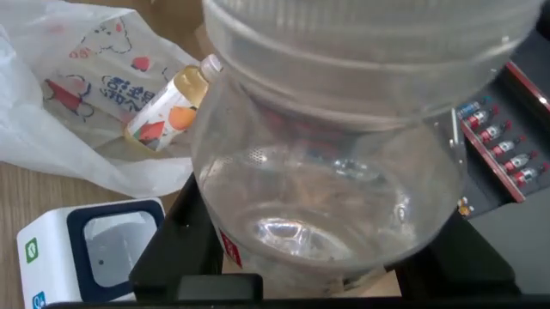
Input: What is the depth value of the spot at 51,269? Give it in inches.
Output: 8.6 in.
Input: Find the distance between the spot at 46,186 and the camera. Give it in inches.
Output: 11.4 in.
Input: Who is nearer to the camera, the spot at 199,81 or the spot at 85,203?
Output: The spot at 85,203.
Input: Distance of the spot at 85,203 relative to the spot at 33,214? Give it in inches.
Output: 1.9 in.
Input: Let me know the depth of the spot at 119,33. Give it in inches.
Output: 14.6 in.
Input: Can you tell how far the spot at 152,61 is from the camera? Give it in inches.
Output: 16.5 in.
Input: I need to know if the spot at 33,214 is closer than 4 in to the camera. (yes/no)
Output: No.
